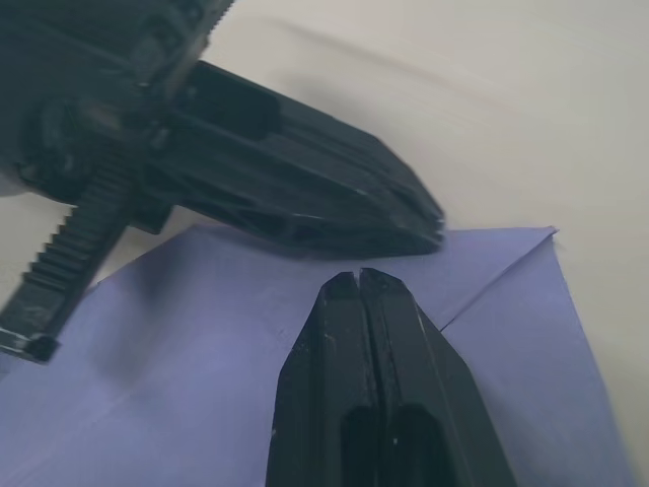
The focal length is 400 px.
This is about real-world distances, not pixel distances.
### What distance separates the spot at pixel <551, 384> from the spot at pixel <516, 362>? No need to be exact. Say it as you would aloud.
eight millimetres

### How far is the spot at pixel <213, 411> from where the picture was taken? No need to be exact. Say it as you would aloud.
ninety millimetres

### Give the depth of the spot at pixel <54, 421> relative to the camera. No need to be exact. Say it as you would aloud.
ninety-four millimetres

